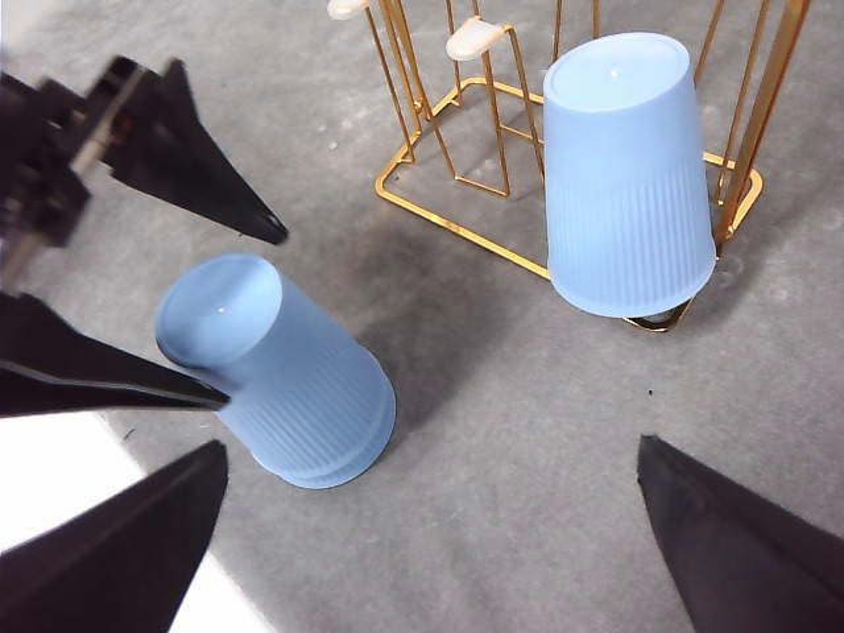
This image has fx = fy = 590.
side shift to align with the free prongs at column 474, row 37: right by 1.8 cm
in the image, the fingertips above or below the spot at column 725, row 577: above
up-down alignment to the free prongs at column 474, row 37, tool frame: up by 9.1 cm
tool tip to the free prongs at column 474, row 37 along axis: 18.8 cm
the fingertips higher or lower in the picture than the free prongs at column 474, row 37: lower
